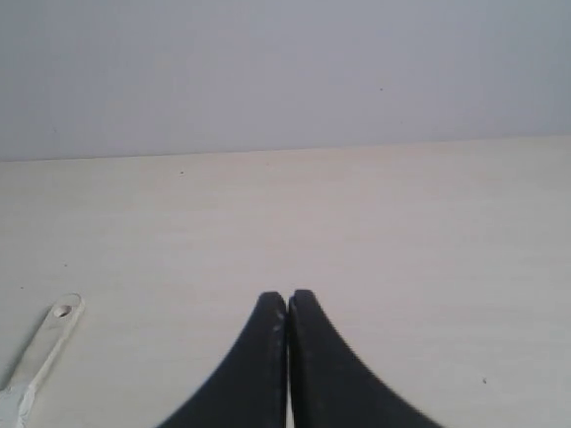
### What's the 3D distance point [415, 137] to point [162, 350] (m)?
Around 0.452 metres

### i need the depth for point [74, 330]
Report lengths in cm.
Around 40.4 centimetres

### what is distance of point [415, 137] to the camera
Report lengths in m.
Around 0.671 metres

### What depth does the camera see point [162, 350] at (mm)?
Around 381 millimetres

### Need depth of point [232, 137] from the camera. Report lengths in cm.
Around 67.8 centimetres

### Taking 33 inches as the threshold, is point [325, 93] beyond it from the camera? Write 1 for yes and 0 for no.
0

